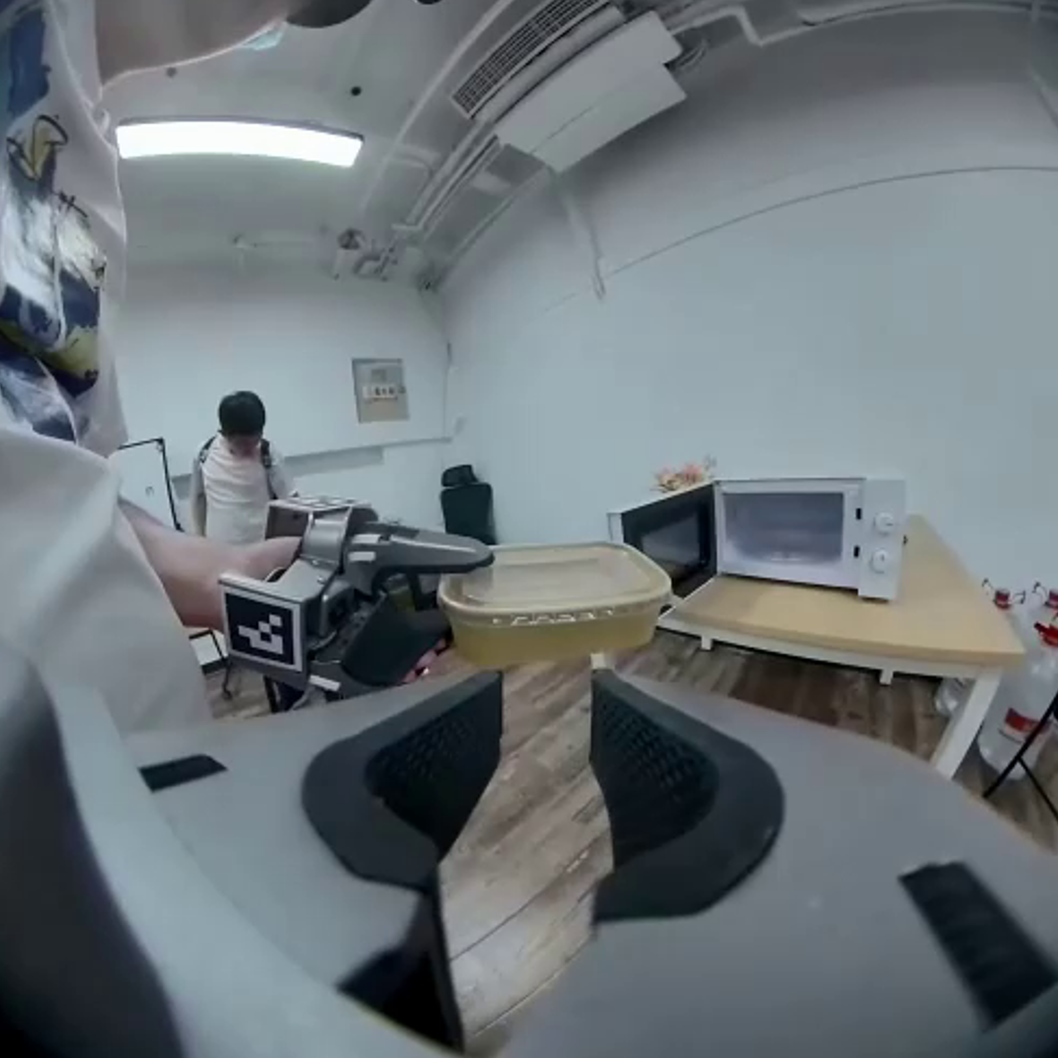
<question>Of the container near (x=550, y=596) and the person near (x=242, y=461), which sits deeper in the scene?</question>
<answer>The person</answer>
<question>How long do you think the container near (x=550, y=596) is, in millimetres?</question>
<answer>About 154mm</answer>
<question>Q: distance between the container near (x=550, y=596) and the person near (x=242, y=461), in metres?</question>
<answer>About 1.45m</answer>
